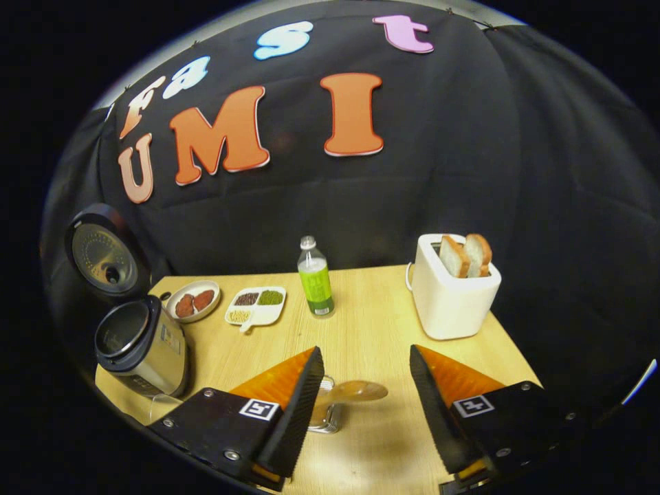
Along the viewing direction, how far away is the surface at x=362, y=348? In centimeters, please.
approx. 37.8 cm

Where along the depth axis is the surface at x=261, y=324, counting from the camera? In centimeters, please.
approx. 47.2 cm

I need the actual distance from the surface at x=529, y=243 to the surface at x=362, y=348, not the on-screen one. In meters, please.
approx. 0.620 m

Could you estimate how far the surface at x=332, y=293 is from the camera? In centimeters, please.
approx. 57.1 cm

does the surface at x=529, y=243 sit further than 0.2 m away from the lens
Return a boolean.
true

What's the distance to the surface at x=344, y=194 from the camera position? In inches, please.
approx. 23.4 in

